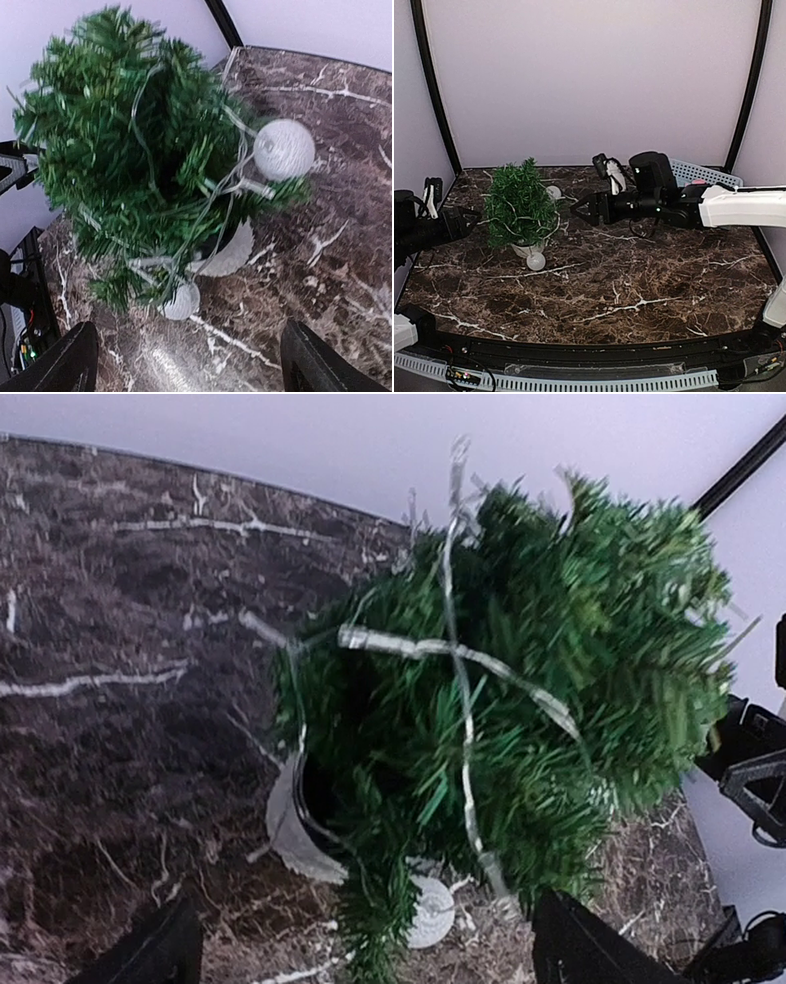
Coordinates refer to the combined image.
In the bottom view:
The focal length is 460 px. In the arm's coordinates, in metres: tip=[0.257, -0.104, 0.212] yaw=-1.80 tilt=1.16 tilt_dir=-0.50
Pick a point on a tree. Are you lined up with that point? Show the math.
Tree: pixel (517, 667)
Where the gripper would land if it went straight down: (195, 954)
Offset right in the image: about 0.039 m
Offset up in the image: about 0.071 m
Image right, in the arm's axes = (cos(yaw), sin(yaw)) = (cos(-1.80), sin(-1.80)) = (-0.227, -0.974)
Image up, in the arm's axes = (-sin(yaw), cos(yaw)) = (0.974, -0.227)
Move = offset right * image right + offset up * image up = 0.039 * (-0.227, -0.974) + 0.071 * (0.974, -0.227) = (0.060, -0.054) m
Target = tip + move = (0.257, -0.104) + (0.060, -0.054) = (0.317, -0.158) m
Distance to move = sqrt(0.060^2 + (-0.054)^2) = 0.081 m
Lined up (within 0.02 m)? 0.081 >= 0.02, so no
